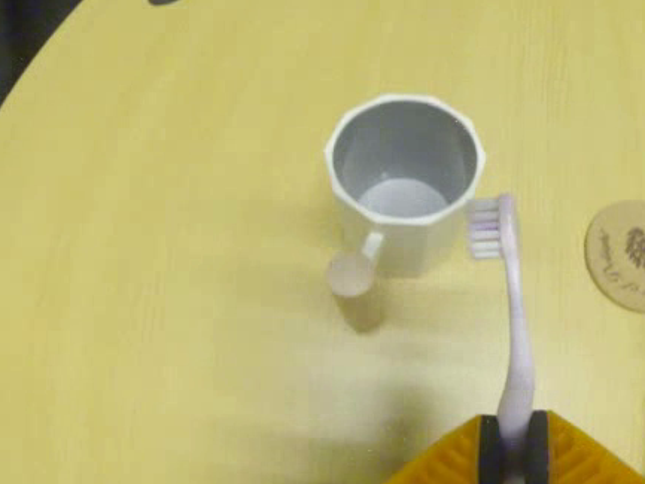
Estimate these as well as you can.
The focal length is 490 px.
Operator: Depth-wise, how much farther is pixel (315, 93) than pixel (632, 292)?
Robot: Approximately 10.4cm
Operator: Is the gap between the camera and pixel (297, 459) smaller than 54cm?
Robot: Yes
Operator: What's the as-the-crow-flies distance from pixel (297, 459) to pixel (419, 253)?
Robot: Approximately 17.9cm
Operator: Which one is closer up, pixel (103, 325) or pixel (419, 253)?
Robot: Pixel (419, 253)
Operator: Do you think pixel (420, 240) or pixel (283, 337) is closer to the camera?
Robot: Pixel (420, 240)
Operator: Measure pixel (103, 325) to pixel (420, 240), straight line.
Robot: Approximately 26.5cm
